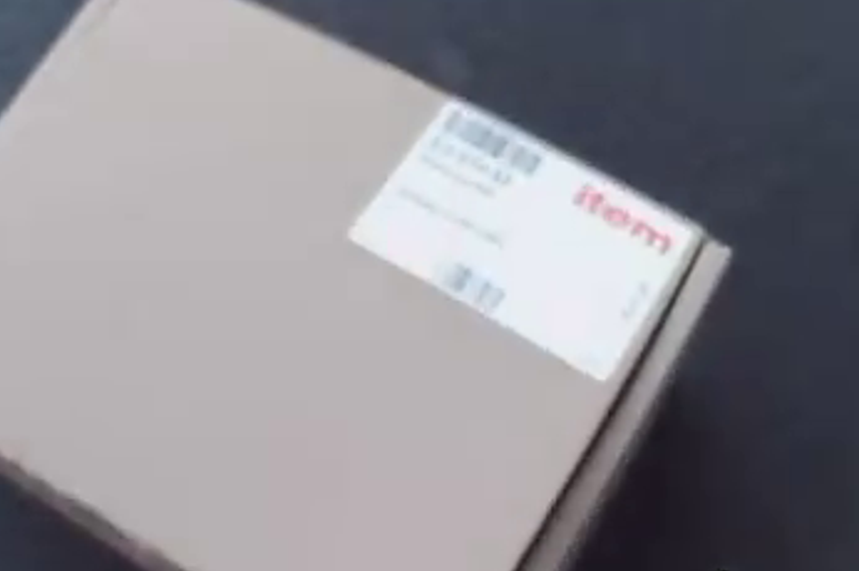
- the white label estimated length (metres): 0.068
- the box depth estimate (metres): 0.303
